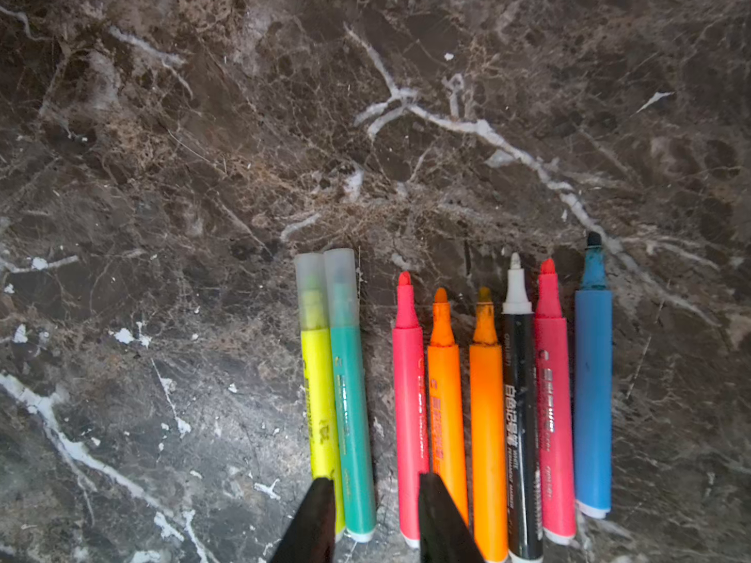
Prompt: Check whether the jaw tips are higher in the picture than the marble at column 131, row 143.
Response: No.

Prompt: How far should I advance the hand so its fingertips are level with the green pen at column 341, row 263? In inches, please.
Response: 3.7in forward.

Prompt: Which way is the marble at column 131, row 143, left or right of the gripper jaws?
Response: I'm going with left.

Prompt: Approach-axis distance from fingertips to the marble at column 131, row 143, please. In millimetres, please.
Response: That'd be 142mm.

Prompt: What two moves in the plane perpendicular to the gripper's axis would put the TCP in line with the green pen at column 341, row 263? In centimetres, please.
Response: You'd move 1.8cm left and 2.7cm up.

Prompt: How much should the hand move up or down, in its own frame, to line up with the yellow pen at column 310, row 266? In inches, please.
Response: You'd move 1.0in up.

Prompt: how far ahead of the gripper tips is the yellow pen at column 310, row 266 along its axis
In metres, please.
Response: 0.095m or so.

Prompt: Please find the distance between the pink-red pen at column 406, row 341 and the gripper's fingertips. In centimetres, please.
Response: Distance is 7.9cm.

